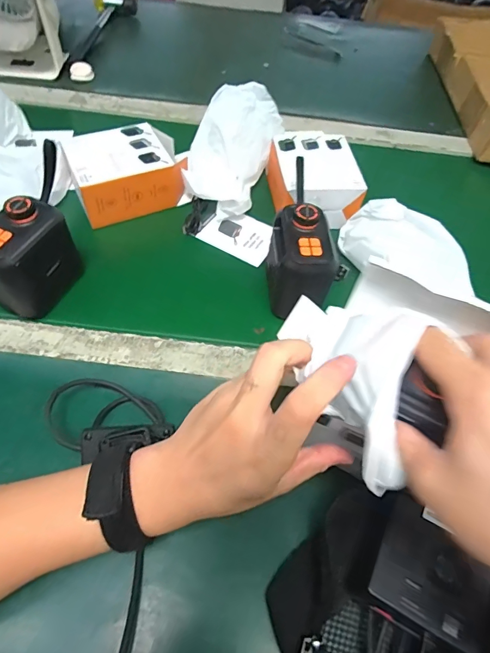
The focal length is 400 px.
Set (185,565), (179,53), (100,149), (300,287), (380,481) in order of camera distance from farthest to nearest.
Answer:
(179,53)
(100,149)
(300,287)
(185,565)
(380,481)

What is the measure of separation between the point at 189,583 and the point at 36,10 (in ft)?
2.53

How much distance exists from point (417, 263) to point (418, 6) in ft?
5.23

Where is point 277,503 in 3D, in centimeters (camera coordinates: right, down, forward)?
(2.7, 14.6, 33.0)

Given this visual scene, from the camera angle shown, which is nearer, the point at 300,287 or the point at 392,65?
the point at 300,287

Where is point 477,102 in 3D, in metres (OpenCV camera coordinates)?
(0.373, -0.360, 0.642)

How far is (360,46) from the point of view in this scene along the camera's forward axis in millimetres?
826

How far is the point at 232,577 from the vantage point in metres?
0.31

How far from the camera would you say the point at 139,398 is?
14.19 inches

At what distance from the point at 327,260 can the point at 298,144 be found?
0.23 meters

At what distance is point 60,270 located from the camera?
0.41m

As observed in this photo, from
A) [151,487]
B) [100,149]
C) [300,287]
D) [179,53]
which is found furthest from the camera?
[179,53]

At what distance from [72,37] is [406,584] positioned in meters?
1.11

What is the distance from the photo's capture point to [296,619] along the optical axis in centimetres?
27.8

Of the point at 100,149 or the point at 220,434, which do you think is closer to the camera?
the point at 220,434

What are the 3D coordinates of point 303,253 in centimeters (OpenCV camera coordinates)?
(5.5, -6.9, 37.5)

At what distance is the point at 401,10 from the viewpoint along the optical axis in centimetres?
149.4

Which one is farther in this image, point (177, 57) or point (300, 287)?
point (177, 57)

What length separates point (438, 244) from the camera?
43.8 centimetres

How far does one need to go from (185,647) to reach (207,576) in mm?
45

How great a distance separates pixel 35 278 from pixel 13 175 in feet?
0.48

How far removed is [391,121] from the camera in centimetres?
69.3

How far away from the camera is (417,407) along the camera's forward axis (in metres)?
0.22
